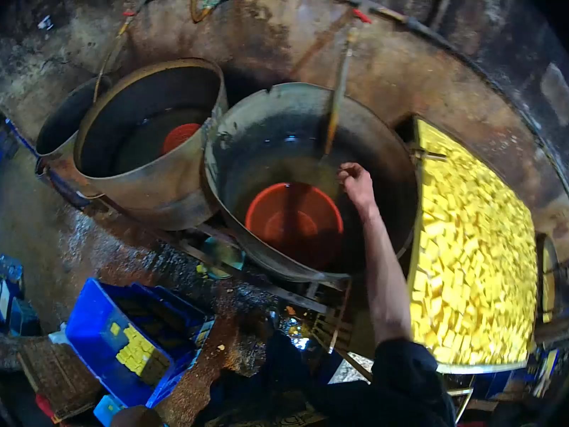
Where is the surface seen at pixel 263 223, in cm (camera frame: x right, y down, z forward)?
(-7.2, 3.3, 75.5)

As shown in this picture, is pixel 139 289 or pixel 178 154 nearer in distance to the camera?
pixel 178 154

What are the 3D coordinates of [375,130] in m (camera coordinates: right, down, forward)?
(0.311, -0.280, 0.662)

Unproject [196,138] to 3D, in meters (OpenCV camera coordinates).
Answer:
(-0.219, -0.190, 0.502)

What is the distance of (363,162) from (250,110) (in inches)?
19.54

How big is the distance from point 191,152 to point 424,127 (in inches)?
37.65

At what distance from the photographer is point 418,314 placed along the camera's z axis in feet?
1.652

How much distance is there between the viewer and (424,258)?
0.579m

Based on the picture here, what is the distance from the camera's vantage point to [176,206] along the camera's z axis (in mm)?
667

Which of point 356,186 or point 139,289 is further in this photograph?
point 139,289

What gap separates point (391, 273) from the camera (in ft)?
1.149

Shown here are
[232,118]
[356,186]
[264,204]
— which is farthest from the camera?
[264,204]

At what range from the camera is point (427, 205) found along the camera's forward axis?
66.0 cm

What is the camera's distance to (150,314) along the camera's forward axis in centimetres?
63.8

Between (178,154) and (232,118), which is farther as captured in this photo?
(232,118)

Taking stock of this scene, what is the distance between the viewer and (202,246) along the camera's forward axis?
130.0cm

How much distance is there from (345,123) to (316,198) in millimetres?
298

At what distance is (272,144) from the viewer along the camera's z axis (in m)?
0.848

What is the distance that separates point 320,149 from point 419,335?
0.803 metres

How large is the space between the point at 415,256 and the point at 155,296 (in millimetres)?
1009

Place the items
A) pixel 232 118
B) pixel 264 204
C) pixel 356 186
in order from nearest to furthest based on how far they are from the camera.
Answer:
pixel 356 186 → pixel 232 118 → pixel 264 204

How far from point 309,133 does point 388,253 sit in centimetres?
63.5

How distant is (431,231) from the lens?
0.624 meters
